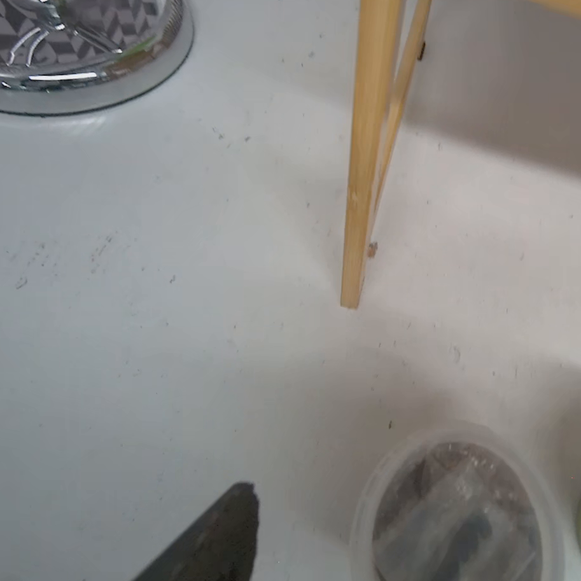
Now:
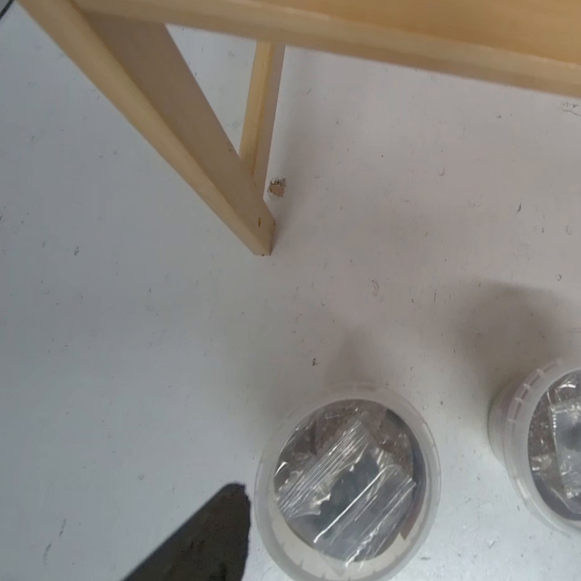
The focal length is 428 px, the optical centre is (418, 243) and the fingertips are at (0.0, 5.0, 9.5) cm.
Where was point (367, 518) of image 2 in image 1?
out of view
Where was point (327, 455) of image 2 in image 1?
[434, 505]
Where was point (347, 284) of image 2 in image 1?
[429, 347]
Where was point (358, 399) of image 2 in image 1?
[468, 442]
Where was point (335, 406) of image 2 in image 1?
[441, 448]
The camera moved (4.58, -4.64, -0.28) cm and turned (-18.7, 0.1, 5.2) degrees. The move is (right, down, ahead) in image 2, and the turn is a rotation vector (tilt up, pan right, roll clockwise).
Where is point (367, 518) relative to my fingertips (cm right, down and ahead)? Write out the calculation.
In image 1: out of view, so can't triangulate
Depth by eye: about 16.3 cm
Right of the camera: about -2.0 cm
Down from the camera: about 9.8 cm
From the fingertips = (right, down, depth) - fingertips = (-2.0, 9.8, 16.3) - (0.0, 5.0, 9.5) = (-2.0, 4.8, 6.8) cm
If I closed now, would that point be between the fingertips? no
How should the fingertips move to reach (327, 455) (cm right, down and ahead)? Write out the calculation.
In image 1: (434, 505)
Lens distortion: small
Corrected for the turn = (434, 505) rotated by (18.7, -0.1, -5.2) degrees = (446, 338)
Shift in x = 446 - 327 = 119 px
Pixels from centre = 446 - 418 = 28 px
Depth = (focal length * move right - pixels from centre * move ahead) / shift = (428 * 4.58 - 28 * (-0.28)) / 119 = (1960.24 - (-7.84)) / 119 = 1968.08 / 119 = 16.5 cm
Right of the camera: about -3.6 cm
Down from the camera: about 7.7 cm
From the fingertips = (right, down, depth) - fingertips = (-3.6, 7.7, 16.5) - (0.0, 5.0, 9.5) = (-3.6, 2.7, 7.0) cm
If I closed now, would that point be between the fingertips? no
